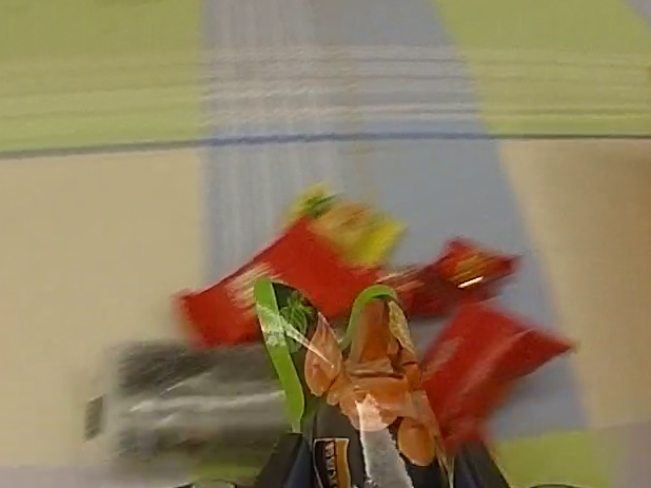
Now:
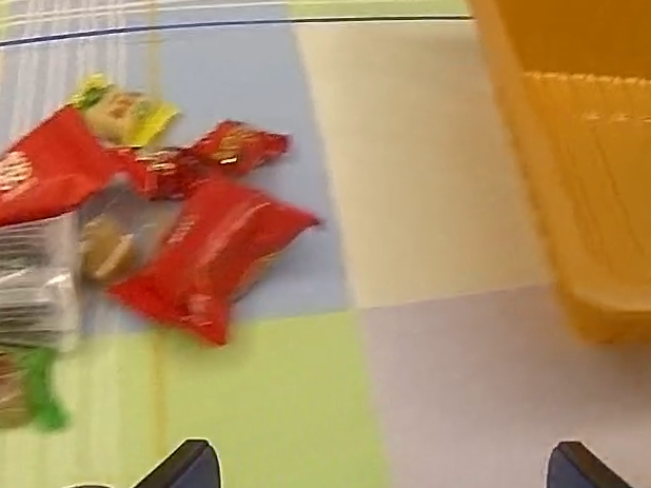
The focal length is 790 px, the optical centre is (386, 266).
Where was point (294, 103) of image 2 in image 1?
[509, 222]
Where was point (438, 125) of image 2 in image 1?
[643, 247]
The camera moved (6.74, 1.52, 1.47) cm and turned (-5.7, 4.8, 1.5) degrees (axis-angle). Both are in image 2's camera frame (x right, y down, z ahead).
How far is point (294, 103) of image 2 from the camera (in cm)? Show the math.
Same point in image 1: (509, 222)
Lens distortion: small
Corrected for the turn = (509, 222) rotated by (5.7, -4.8, -1.5) degrees = (441, 141)
Disparity in x = 441 - 294 = 147 px
Pixels from centre = 441 - 386 = 55 px
Depth = (focal length * move right - pixels from centre * move ahead) / disparity = (790 * 6.74 - 55 * 1.47) / 147 = (5324.6 - 80.85) / 147 = 5243.75 / 147 = 35.7 cm
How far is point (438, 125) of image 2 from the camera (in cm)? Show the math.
Same point in image 1: (643, 247)
Lens distortion: too large to triangulate
Depth ~ 35.6 cm
